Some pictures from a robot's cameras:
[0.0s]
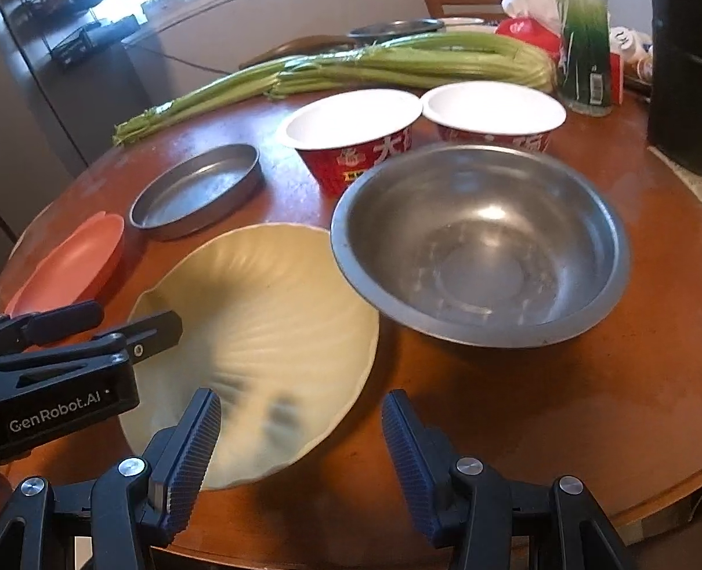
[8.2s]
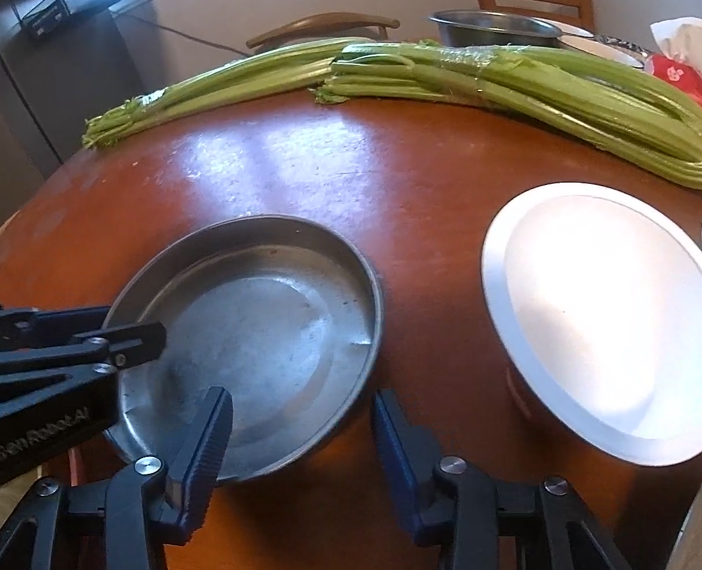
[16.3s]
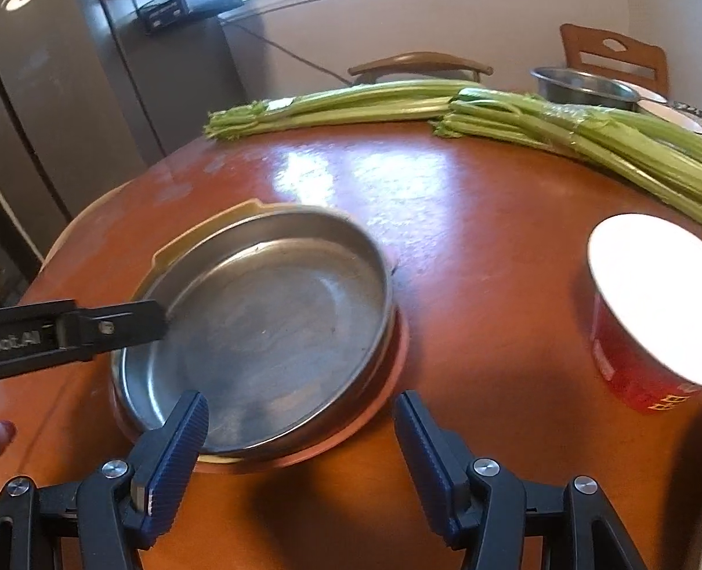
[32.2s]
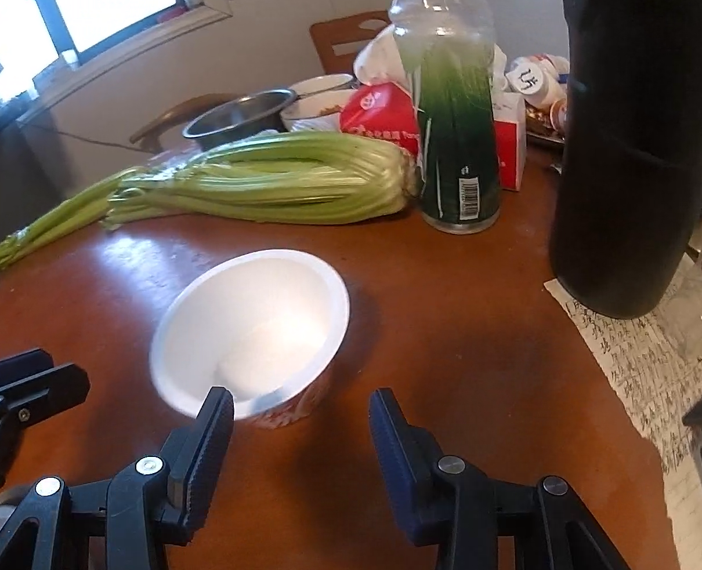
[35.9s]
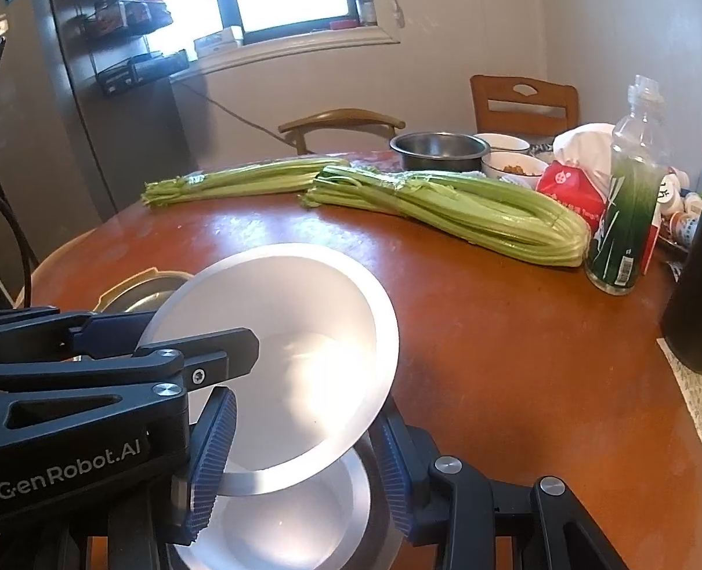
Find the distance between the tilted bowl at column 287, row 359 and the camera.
16.2 cm
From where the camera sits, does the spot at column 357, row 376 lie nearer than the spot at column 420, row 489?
no
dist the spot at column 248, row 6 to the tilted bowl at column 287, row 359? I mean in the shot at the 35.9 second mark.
154.3 cm
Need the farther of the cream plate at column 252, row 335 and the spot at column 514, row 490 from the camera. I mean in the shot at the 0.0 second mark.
the cream plate at column 252, row 335
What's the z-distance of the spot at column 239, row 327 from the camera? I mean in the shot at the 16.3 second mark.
17.4 cm
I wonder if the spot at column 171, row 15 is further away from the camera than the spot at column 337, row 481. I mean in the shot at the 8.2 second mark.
yes
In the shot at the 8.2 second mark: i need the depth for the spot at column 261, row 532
10.5 cm
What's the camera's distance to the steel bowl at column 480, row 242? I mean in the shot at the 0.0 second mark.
20.1 cm
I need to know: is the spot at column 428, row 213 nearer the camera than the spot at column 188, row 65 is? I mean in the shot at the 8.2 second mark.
yes
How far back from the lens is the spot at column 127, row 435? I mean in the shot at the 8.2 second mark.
11.8 cm
